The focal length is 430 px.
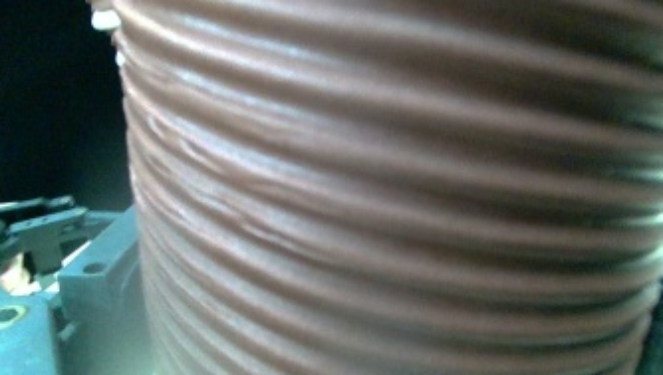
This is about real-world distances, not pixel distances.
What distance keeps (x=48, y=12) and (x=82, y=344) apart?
1.313 metres

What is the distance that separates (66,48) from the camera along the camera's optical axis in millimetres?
1122

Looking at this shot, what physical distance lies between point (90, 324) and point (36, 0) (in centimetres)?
131.4

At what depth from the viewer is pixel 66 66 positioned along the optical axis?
1.130 metres

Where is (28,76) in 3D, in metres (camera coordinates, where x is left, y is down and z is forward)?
(0.776, -0.285, 1.078)

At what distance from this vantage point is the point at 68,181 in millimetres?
1185

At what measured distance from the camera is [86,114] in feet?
3.885

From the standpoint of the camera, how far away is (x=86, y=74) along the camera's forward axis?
1165 mm

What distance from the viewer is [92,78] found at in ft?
3.858

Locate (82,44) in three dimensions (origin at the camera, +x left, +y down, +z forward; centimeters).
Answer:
(67.5, -38.7, 114.3)

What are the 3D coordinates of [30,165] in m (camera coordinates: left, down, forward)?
(0.796, -0.058, 1.117)

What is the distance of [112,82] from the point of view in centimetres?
121.1

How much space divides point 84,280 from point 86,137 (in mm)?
1315

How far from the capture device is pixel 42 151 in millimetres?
1130

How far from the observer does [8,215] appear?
0.308m

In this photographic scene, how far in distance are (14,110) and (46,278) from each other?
1007 millimetres
